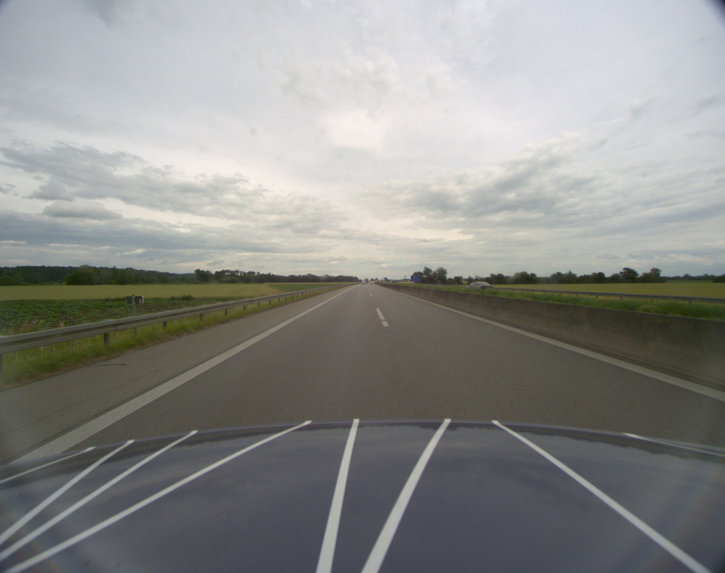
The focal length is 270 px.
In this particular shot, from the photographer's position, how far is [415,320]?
433 inches

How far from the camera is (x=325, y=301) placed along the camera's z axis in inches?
854

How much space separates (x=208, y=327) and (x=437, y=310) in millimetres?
10589

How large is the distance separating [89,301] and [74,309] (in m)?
15.4

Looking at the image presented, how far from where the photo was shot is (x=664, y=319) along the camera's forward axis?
5.14 metres

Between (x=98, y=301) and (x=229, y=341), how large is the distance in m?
55.7

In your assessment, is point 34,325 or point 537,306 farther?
point 34,325

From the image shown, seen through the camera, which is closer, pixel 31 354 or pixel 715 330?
pixel 715 330

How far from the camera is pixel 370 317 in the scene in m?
12.0

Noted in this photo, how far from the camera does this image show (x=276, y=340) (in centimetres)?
786

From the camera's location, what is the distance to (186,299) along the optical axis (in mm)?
50737

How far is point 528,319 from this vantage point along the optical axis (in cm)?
809

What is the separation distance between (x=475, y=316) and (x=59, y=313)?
42.2 metres

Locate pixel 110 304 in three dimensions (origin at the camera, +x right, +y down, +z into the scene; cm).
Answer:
(-3835, 278, 4017)

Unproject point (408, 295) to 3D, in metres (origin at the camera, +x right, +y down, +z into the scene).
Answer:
(4.52, 0.94, 26.75)

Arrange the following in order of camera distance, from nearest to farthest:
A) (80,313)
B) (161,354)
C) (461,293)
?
(161,354), (461,293), (80,313)

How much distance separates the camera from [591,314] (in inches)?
238

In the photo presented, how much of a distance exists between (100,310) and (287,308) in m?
30.6

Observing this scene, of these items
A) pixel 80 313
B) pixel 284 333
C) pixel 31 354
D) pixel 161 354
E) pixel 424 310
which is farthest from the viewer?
pixel 80 313

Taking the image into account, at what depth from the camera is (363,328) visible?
939cm

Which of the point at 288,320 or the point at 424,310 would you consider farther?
the point at 424,310

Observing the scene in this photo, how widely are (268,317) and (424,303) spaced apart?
10.1 m

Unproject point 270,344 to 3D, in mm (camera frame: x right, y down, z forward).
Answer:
(-2565, 1593, 7422)
